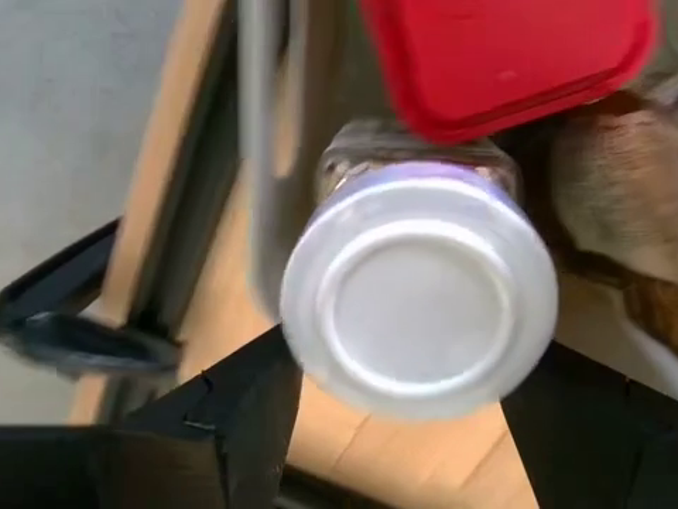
Going straight from the white lid at (421, 284) to the red-capped container at (493, 62) covers 4 cm.
The z-distance from the camera to the white lid at (421, 284) is 7 cm.
The physical width of the white lid at (421, 284) comes out to 4 cm.
